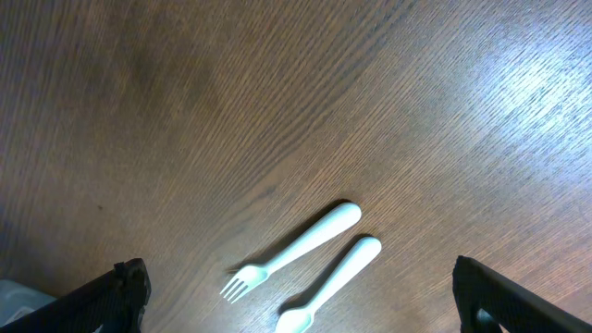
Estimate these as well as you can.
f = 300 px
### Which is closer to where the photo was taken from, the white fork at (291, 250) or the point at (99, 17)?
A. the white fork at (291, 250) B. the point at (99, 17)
B.

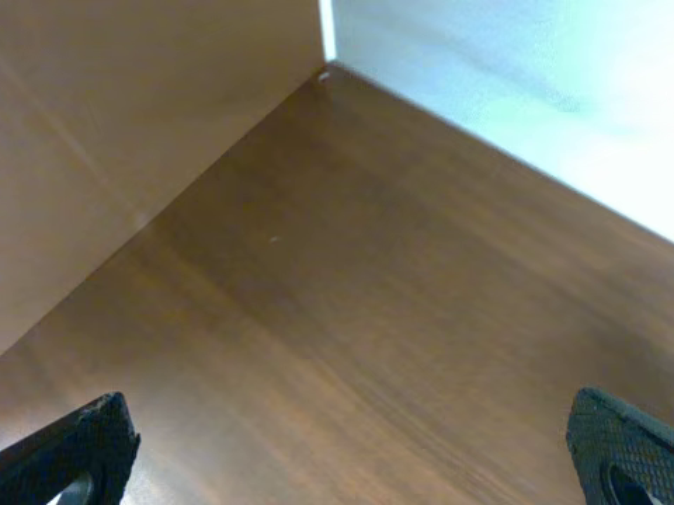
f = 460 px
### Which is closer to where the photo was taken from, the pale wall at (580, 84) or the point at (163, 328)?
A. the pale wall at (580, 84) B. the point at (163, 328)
A.

